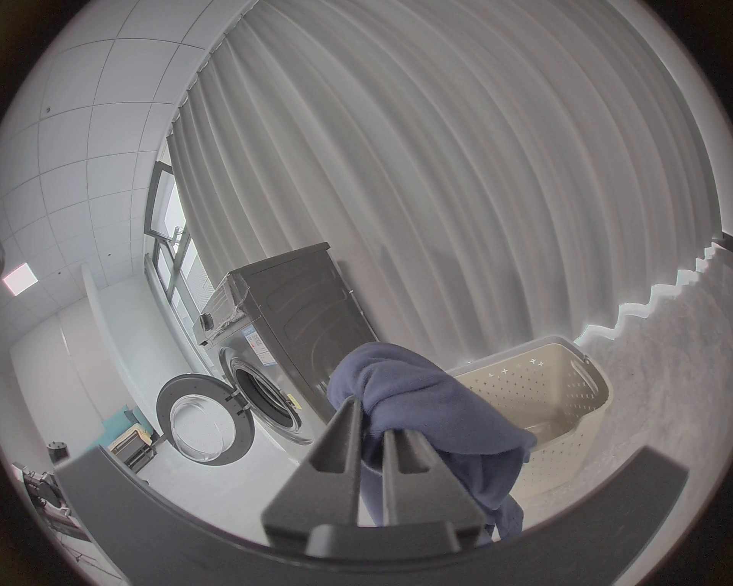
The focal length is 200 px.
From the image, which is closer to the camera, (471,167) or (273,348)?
(273,348)

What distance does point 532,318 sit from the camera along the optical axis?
619 millimetres

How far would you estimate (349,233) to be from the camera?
852mm

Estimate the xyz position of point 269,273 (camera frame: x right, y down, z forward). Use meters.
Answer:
(-0.250, -0.048, 0.476)

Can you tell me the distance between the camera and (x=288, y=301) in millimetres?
497

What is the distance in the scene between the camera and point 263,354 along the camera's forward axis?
433mm

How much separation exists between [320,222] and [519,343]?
101.2 cm

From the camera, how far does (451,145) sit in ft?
1.81

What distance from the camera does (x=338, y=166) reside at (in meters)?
0.71

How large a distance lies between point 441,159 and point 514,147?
0.864ft

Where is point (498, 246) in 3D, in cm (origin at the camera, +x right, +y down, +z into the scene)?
(47.4, -16.5, 62.4)

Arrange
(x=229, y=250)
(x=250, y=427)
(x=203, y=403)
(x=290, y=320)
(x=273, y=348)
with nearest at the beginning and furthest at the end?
(x=273, y=348)
(x=290, y=320)
(x=203, y=403)
(x=250, y=427)
(x=229, y=250)

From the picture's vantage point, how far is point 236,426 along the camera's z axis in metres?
0.64

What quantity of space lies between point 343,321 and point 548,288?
0.78 metres

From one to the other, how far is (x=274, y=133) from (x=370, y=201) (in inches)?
24.52

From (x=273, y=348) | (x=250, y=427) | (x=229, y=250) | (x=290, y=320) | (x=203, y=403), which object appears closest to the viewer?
(x=273, y=348)

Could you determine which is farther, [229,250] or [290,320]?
[229,250]

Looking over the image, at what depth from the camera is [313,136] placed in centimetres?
71.1

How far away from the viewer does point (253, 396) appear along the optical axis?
692 millimetres

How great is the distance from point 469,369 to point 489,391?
0.329ft

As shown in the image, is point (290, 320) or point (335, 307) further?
point (335, 307)

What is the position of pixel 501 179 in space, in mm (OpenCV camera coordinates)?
(454, -381, 532)

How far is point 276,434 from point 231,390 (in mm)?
281
